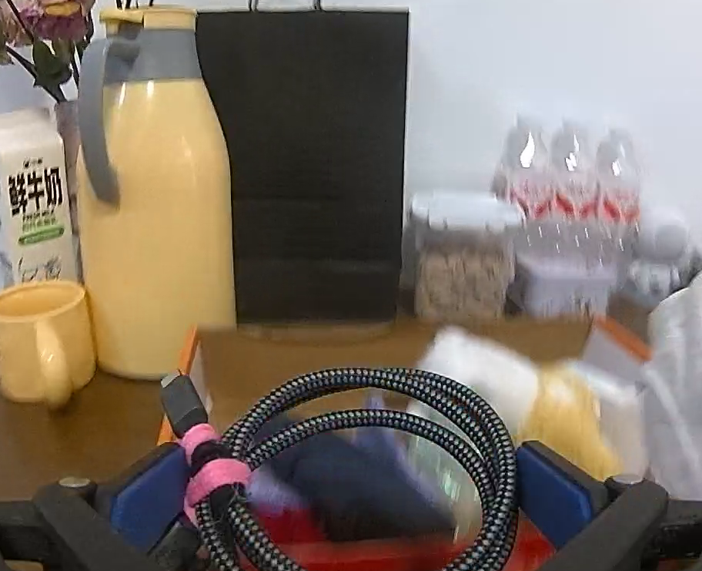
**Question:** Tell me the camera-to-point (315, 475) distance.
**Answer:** 28.1 cm

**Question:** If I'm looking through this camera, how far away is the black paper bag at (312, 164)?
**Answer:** 57.8 cm

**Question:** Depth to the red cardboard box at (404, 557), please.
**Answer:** 21.1 cm

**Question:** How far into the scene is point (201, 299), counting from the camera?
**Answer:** 48.8 cm

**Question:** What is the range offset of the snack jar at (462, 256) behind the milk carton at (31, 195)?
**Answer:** 8.7 cm

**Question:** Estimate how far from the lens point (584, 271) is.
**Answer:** 62.0 cm

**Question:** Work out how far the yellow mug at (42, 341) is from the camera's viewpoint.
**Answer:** 39.2 cm

